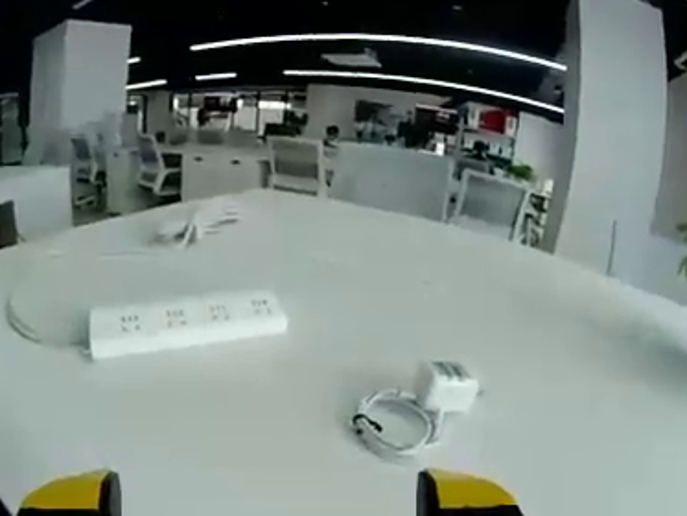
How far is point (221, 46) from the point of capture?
474.6 centimetres

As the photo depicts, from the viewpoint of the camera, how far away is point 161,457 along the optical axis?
214 millimetres

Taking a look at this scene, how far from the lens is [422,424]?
0.942 ft

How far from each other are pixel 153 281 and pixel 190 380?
0.24 meters

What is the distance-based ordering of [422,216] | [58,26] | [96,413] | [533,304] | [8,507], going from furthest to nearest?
1. [58,26]
2. [422,216]
3. [533,304]
4. [96,413]
5. [8,507]

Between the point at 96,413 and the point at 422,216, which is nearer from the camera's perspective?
the point at 96,413

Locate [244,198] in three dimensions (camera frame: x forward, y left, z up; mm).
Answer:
(1109, 285, 180)

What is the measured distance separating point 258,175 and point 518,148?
387.7cm

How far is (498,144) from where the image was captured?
5.00 m

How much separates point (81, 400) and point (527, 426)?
38.7cm

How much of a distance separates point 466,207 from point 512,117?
347.2cm

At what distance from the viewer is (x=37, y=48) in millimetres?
3198

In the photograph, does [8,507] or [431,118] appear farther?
[431,118]

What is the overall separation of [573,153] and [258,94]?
414.4cm

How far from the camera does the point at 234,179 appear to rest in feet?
9.94

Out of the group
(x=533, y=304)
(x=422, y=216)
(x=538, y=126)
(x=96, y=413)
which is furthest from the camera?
(x=538, y=126)

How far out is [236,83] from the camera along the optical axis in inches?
195.37

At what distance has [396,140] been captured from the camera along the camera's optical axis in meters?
5.22

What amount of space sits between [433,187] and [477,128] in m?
4.28

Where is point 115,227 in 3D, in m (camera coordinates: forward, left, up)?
(0.721, 0.475, 0.078)

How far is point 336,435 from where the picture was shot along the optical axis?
0.27 meters

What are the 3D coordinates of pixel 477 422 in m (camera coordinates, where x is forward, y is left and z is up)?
(0.303, -0.122, -0.136)
